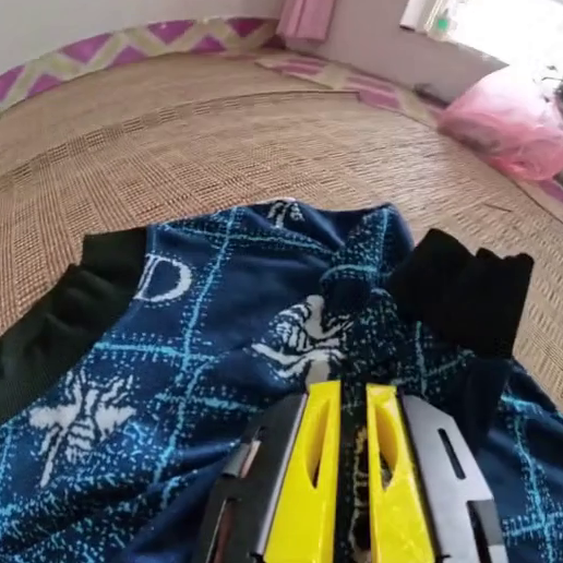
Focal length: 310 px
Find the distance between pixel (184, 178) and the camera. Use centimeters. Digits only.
40.1
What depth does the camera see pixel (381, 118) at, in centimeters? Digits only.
72.6
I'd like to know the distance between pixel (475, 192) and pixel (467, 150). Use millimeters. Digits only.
300
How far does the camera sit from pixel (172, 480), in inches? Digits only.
5.6
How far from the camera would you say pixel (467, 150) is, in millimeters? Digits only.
700
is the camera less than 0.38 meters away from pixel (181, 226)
Yep
